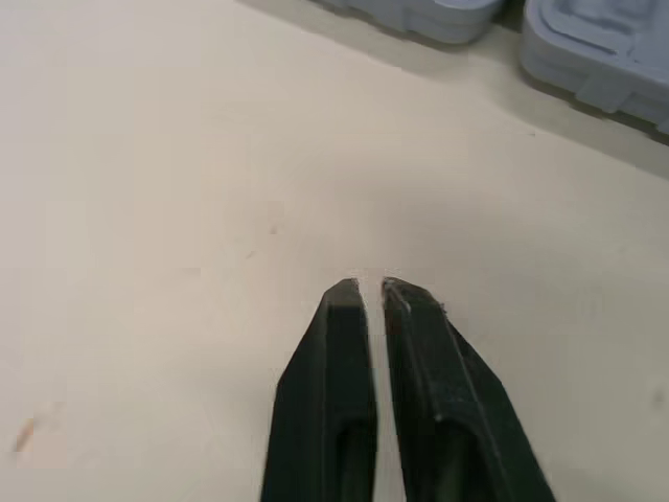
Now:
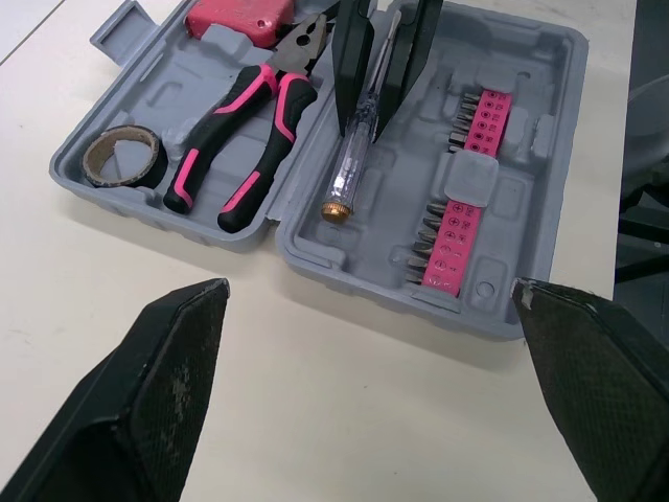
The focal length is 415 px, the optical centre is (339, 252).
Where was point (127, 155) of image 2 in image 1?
out of view
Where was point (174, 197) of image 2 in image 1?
out of view
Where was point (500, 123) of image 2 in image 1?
out of view
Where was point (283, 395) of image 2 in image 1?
[504, 233]
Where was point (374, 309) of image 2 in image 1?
[645, 141]
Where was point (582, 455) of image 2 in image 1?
on the gripper
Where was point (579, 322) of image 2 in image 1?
on the gripper
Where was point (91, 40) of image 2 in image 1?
out of view
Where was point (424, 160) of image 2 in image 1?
out of view
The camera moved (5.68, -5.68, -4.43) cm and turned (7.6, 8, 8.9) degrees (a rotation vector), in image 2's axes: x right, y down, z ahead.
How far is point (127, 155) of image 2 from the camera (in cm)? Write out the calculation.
In image 1: out of view, so can't triangulate
Estimated depth ≈ 22.6 cm
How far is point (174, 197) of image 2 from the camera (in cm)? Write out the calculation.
In image 1: out of view, so can't triangulate
Estimated depth ≈ 19.9 cm
